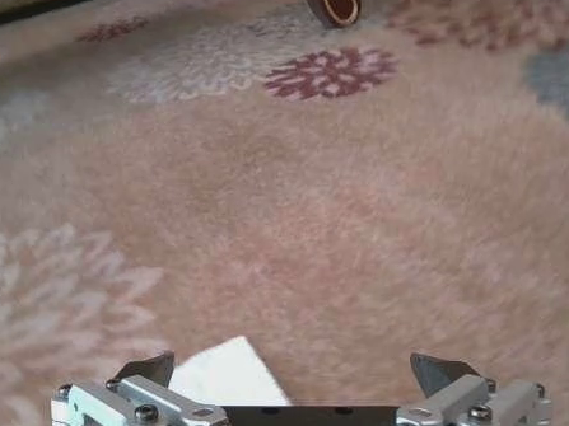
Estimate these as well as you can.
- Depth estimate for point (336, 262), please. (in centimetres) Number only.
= 42.8
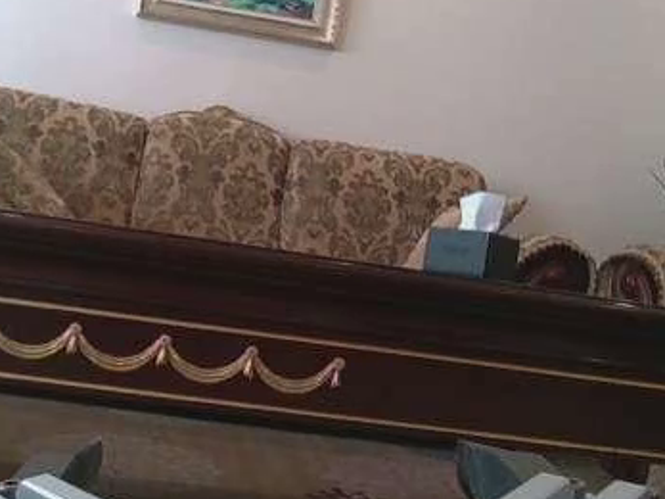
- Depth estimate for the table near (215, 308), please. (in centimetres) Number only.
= 91.9
